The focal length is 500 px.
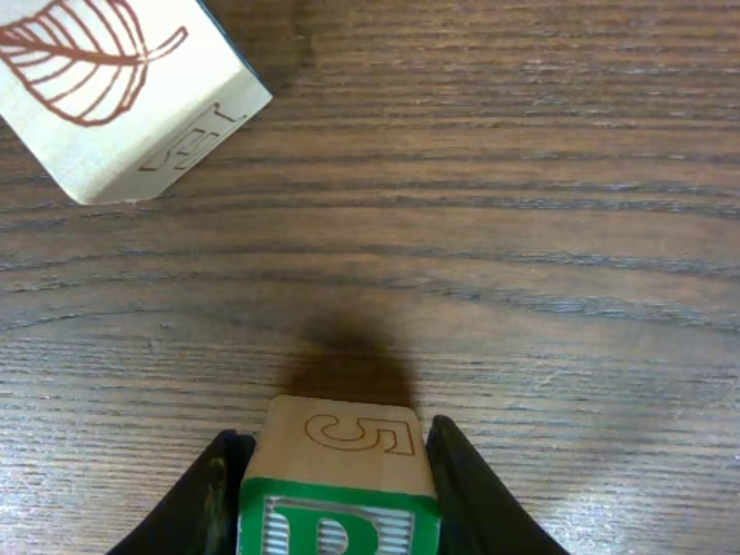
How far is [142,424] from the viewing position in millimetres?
104

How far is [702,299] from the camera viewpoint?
10.3 centimetres

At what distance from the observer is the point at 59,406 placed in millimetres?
103

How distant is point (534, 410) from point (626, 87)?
0.212ft

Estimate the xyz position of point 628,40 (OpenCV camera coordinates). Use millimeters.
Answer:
(46, -43, 95)

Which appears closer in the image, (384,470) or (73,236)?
(384,470)

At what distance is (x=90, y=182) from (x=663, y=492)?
4.89 inches

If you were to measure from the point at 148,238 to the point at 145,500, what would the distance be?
0.193ft

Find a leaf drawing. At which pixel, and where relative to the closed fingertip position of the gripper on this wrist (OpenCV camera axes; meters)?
[99, 93], offset (-0.026, -0.058, -0.031)

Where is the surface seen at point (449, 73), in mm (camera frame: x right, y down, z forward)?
(14, -38, 94)

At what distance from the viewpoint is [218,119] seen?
7.8 cm

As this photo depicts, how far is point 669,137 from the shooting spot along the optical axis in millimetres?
98

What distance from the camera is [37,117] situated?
0.208 ft

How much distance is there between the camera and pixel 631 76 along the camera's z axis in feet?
0.314

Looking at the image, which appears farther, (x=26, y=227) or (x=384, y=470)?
(x=26, y=227)

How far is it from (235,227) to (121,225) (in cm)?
2.3

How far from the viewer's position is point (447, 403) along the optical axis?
0.346ft

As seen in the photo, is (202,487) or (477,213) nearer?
(202,487)
